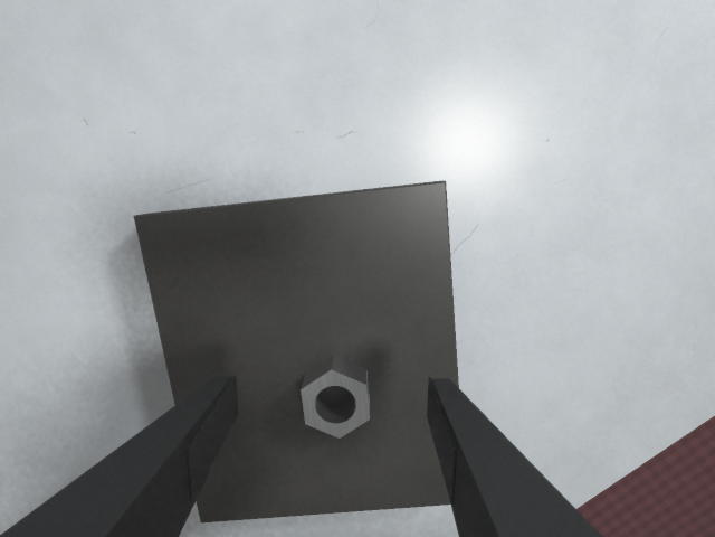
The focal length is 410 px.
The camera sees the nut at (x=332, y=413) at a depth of 8 inches.
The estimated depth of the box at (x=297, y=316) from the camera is 8 inches.
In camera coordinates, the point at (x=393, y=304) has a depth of 8 inches.
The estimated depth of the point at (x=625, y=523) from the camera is 42 inches.
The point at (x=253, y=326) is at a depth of 8 inches.
